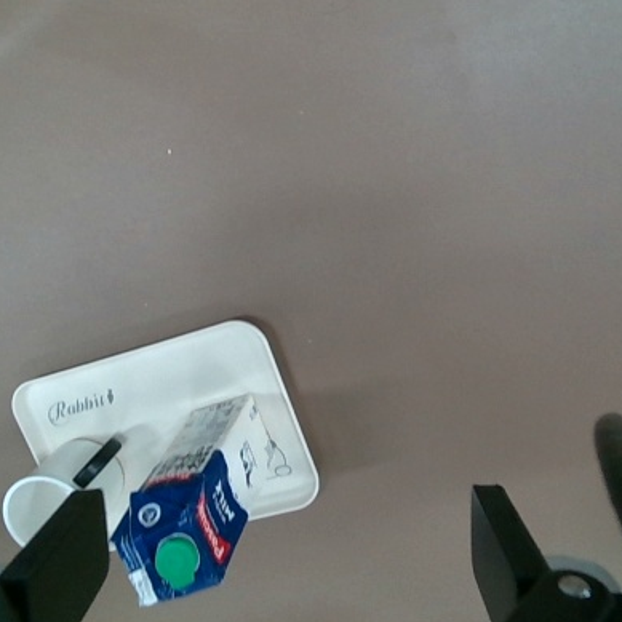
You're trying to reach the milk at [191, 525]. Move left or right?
left
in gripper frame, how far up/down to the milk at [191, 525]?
168mm down
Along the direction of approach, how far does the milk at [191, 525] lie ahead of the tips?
approx. 289mm
